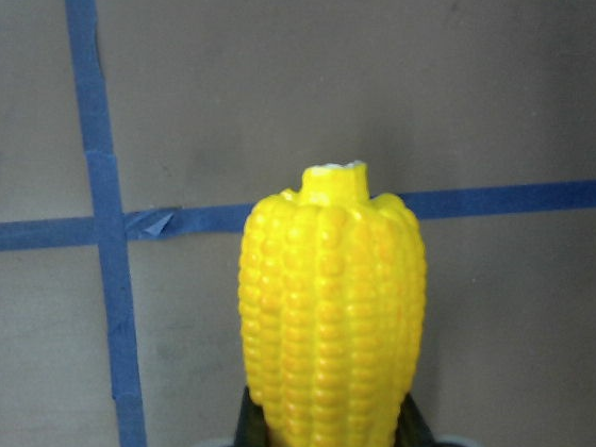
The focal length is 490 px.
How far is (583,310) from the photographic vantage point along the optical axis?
0.611 feet

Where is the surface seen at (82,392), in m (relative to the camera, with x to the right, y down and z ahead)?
(-0.080, 0.063, 0.179)

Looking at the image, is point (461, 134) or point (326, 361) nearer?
point (326, 361)

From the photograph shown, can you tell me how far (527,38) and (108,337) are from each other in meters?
0.182

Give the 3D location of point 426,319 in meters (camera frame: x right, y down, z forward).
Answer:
(0.047, 0.036, 0.183)

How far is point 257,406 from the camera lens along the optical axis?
13.8 cm

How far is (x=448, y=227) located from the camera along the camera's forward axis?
180 mm

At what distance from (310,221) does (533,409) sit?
131 millimetres

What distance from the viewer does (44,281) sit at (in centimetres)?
17.4

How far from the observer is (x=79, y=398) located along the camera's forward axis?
7.07 inches

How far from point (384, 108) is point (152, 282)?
0.103 metres

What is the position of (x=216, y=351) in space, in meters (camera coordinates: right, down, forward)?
(-0.030, 0.047, 0.180)

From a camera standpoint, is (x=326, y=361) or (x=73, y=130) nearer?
(x=326, y=361)

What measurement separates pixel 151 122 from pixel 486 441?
173 millimetres

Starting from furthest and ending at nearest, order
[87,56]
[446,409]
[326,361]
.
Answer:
[446,409], [87,56], [326,361]

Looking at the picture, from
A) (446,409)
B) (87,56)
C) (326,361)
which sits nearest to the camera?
(326,361)

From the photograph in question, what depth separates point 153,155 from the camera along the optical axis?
0.560 feet

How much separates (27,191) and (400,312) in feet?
0.435

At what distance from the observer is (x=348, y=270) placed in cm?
12.3

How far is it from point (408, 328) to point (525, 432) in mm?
102

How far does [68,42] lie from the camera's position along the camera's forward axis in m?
0.165

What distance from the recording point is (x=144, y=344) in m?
0.178

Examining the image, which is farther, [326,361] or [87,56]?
[87,56]
